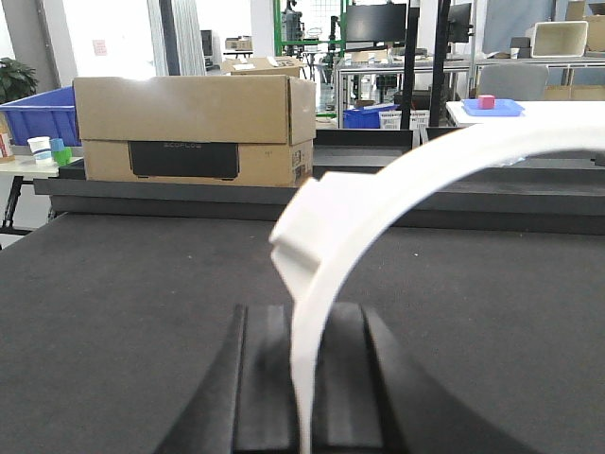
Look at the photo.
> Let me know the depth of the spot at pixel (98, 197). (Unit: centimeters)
102.0 cm.
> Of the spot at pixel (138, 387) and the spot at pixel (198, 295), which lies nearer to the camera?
The spot at pixel (138, 387).
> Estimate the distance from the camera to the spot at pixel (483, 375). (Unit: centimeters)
53.9 cm.
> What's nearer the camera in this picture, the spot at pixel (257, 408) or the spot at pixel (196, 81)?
The spot at pixel (257, 408).
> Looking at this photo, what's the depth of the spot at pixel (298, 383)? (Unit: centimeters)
8.3 cm.
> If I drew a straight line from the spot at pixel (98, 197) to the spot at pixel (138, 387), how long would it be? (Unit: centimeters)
58.5 cm.
